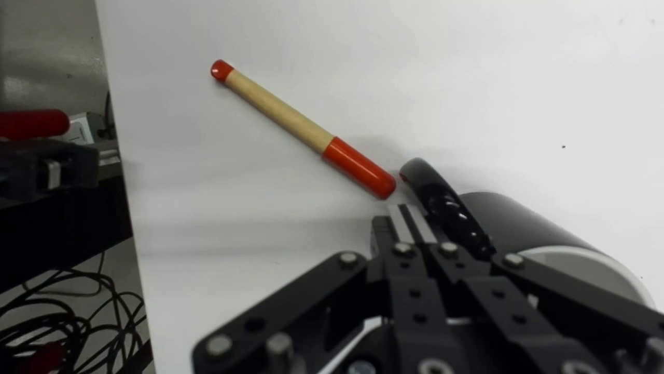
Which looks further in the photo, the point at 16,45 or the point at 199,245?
the point at 16,45

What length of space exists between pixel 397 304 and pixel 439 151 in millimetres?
163

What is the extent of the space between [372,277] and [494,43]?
0.174 metres

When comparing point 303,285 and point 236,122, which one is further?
point 236,122

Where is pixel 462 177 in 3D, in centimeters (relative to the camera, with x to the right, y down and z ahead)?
(8.3, -0.6, 24.2)

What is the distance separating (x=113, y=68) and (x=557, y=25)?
0.908 feet

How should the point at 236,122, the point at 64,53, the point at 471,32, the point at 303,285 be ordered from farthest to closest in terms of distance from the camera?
the point at 64,53
the point at 236,122
the point at 471,32
the point at 303,285

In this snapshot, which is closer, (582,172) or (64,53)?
(582,172)

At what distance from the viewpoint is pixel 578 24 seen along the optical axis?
219 mm

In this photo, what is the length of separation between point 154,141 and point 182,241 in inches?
2.85

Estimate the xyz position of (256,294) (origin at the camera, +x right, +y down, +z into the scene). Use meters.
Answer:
(-0.055, 0.076, 0.274)

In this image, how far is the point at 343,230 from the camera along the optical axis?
0.845 ft

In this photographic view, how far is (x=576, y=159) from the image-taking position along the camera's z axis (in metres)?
0.233

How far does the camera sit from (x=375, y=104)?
0.238 m

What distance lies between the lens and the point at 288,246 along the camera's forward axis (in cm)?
26.4

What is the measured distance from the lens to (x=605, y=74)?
8.76 inches

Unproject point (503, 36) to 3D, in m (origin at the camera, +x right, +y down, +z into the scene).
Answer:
(0.101, -0.089, 0.224)

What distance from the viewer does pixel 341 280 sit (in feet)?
0.358

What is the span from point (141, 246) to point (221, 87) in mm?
130

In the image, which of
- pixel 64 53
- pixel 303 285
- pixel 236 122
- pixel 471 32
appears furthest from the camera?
pixel 64 53

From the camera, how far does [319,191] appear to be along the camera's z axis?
0.253 metres

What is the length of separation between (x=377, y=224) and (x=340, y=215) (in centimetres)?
9.2

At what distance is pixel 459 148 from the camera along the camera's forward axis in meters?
0.239
